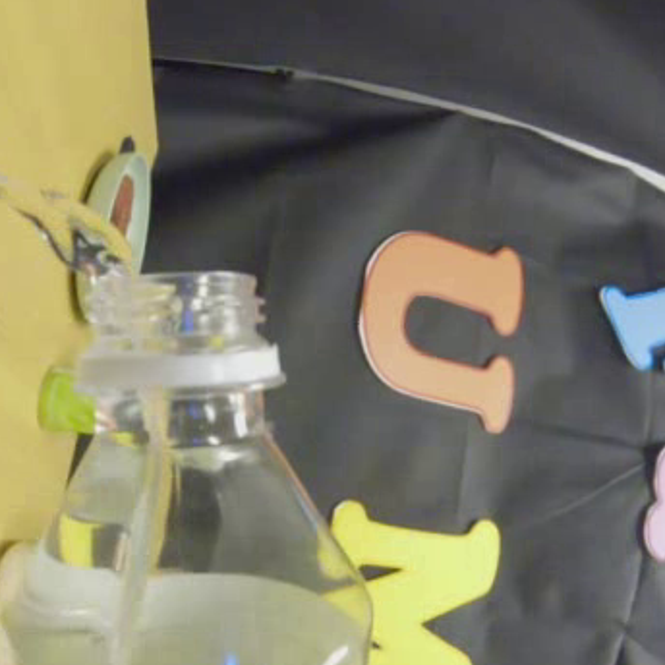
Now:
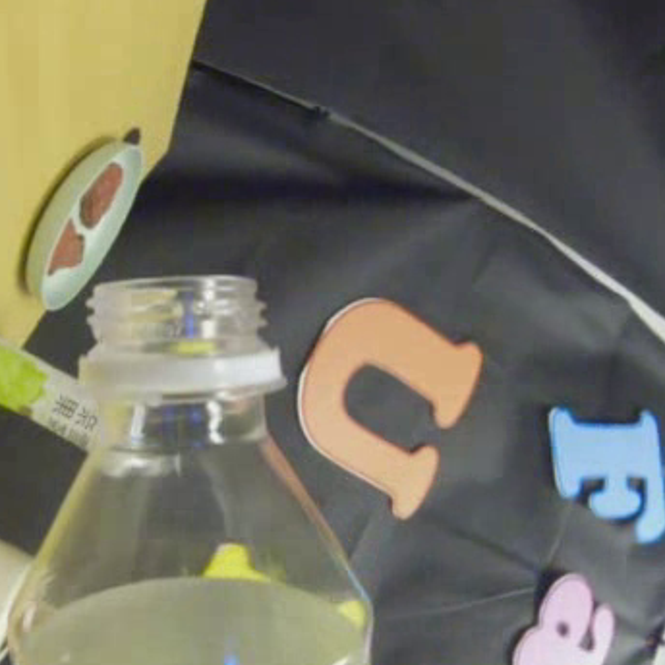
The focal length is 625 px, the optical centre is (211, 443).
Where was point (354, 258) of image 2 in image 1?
[368, 200]
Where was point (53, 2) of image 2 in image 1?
[9, 42]
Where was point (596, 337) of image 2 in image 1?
[615, 211]
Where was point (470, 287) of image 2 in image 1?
[484, 196]
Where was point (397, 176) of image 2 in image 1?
[377, 112]
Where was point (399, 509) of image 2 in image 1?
[490, 424]
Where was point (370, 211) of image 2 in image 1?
[366, 152]
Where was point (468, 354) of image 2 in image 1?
[506, 260]
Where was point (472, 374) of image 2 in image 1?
[515, 277]
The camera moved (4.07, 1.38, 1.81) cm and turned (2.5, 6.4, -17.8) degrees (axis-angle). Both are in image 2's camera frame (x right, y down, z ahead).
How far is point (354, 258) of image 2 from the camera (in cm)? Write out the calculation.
Same point in image 1: (368, 200)
Lens distortion: too large to triangulate
Estimated depth ≈ 86.9 cm
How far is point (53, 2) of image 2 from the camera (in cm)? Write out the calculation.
Same point in image 1: (9, 42)
Lens distortion: too large to triangulate
Estimated depth ≈ 35.0 cm
